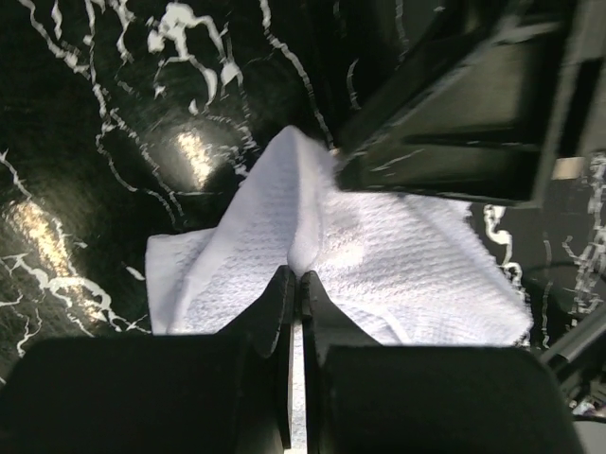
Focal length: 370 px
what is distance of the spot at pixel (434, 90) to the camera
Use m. 0.131 m
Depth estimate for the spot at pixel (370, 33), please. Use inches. 8.0 in
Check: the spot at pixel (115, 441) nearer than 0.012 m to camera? No
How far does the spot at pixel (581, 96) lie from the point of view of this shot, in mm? 128 mm
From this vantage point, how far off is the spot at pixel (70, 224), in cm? 16.4 cm
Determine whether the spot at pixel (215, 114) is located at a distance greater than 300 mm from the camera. No
